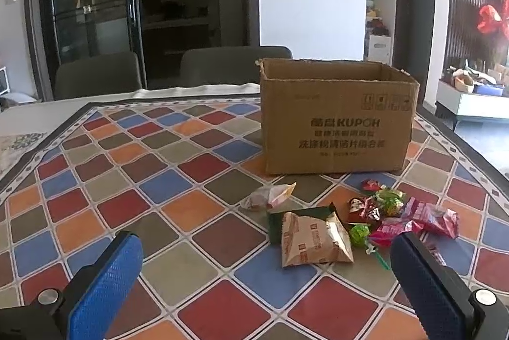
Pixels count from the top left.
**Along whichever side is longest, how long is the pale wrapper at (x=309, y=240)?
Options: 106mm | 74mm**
74mm

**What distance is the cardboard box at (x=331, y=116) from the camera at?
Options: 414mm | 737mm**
414mm

